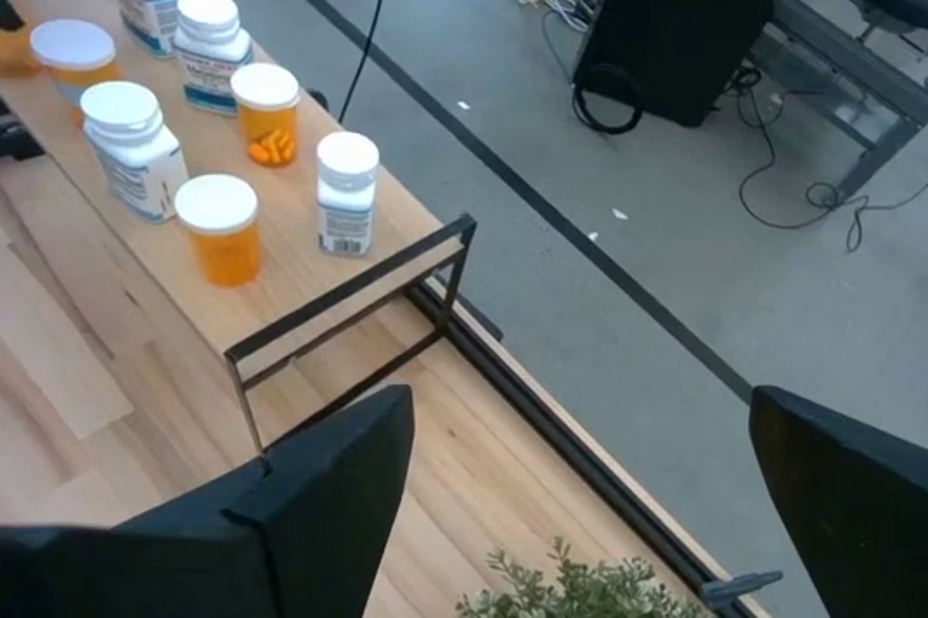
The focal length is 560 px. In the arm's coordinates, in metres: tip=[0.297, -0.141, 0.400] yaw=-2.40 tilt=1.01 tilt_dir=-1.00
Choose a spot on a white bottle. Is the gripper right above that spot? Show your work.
White bottle: at (137, 149)
Where the gripper would land: below the picture
Gap right in the picture ≈ -0.220 m
Gap up in the picture ≈ 0.237 m
Picture right, in the arm's axes = (cos(yaw), sin(yaw)) = (cos(-2.40), sin(-2.40)) = (-0.737, -0.675)
Picture up, in the arm's axes = (-sin(yaw), cos(yaw)) = (0.675, -0.737)
Move = gap right * picture right + gap up * picture up = -0.220 * (-0.737, -0.675) + 0.237 * (0.675, -0.737) = (0.322, -0.026) m
Target = tip + move = (0.297, -0.141) + (0.322, -0.026) = (0.619, -0.167) m
Distance to move = sqrt(0.322^2 + (-0.026)^2) = 0.323 m
Lined up (within 0.02 m)? 0.323 >= 0.02, so no
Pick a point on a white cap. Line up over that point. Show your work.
White cap: at (215, 196)
Where the gripper would land: below the picture
Gap right in the picture ≈ -0.166 m
Gap up in the picture ≈ 0.210 m
Picture right, in the arm's axes = (cos(yaw), sin(yaw)) = (cos(-2.40), sin(-2.40)) = (-0.737, -0.675)
Picture up, in the arm's axes = (-sin(yaw), cos(yaw)) = (0.675, -0.737)
Move = gap right * picture right + gap up * picture up = -0.166 * (-0.737, -0.675) + 0.210 * (0.675, -0.737) = (0.264, -0.043) m
Target = tip + move = (0.297, -0.141) + (0.264, -0.043) = (0.561, -0.184) m
Distance to move = sqrt(0.264^2 + (-0.043)^2) = 0.267 m
Already lined up (within 0.02 m)? 0.267 >= 0.02, so no
